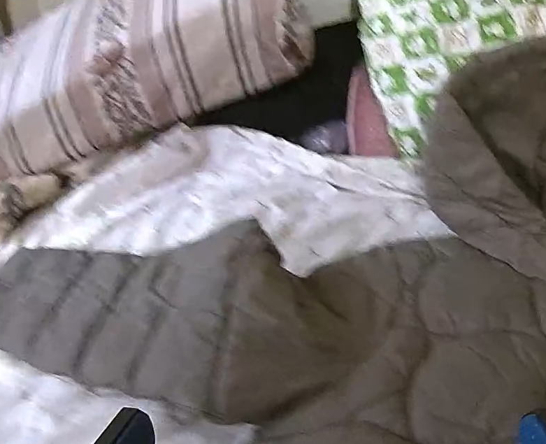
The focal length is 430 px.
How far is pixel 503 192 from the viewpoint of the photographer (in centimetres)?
36.0

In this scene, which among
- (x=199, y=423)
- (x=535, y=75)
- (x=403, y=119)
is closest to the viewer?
(x=199, y=423)

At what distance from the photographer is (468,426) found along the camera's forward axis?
216mm

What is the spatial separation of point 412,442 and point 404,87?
0.387 meters

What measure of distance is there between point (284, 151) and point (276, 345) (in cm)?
34.3

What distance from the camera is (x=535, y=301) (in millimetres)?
302

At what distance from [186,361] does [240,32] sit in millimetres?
428

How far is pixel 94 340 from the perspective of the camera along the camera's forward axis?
327 mm

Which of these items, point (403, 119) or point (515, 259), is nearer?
point (515, 259)

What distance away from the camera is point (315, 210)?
0.502 m

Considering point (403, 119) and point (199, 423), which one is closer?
point (199, 423)

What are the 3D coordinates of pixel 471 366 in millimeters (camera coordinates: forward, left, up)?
(256, -133, -96)

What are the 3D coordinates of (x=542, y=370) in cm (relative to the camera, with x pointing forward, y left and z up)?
(24.3, -18.7, -10.0)

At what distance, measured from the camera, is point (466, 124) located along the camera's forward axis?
0.350 metres

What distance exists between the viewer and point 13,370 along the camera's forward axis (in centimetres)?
33.5

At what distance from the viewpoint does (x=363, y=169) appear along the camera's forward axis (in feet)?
1.738

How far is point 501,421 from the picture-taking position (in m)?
0.214

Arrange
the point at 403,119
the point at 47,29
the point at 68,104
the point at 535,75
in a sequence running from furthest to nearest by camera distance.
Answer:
the point at 47,29, the point at 68,104, the point at 403,119, the point at 535,75

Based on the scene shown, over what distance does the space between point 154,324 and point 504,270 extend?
11.66 inches

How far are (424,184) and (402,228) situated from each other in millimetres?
76

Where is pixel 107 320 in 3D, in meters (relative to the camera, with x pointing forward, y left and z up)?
(0.345, 0.145, -0.079)

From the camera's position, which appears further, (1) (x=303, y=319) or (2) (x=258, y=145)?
(2) (x=258, y=145)

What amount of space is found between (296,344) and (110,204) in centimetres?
39.1
